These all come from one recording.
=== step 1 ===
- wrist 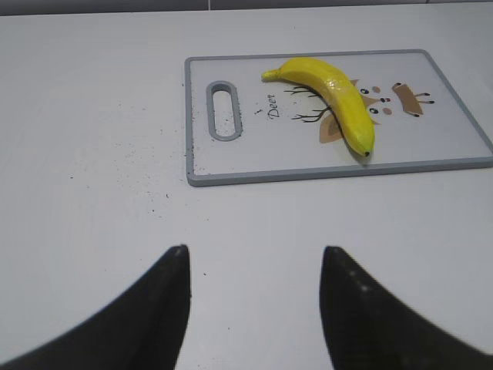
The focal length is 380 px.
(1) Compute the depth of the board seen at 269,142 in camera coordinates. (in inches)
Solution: 17.5in
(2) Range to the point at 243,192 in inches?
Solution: 16.0in
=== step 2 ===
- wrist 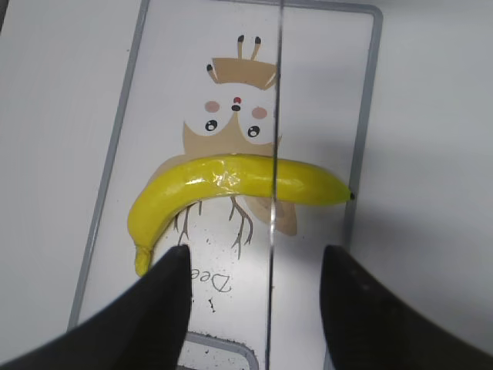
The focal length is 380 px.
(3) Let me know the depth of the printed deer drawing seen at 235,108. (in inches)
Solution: 12.7in
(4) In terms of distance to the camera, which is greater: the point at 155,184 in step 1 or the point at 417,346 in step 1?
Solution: the point at 155,184 in step 1
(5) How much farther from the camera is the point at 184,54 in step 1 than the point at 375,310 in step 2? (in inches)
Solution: 18.9in
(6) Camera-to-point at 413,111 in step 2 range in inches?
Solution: 12.1in
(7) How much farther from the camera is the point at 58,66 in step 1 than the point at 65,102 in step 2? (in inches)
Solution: 7.5in
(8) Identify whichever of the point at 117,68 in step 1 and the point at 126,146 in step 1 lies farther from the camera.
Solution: the point at 117,68 in step 1
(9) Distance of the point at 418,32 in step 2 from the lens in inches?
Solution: 12.3in
